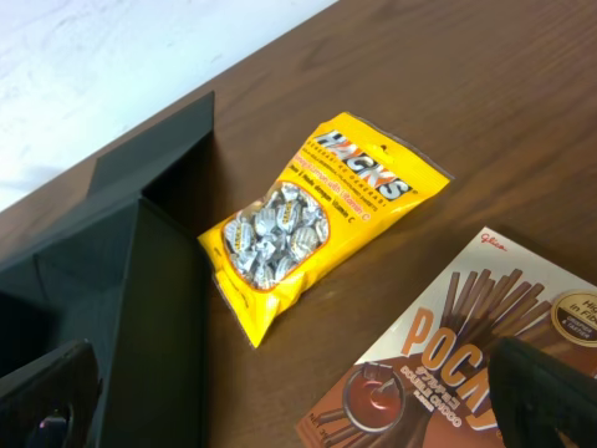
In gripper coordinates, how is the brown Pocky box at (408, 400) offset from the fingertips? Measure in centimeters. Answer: Right: 5.6 cm, down: 8.3 cm and forward: 6.5 cm
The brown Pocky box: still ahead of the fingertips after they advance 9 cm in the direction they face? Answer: No
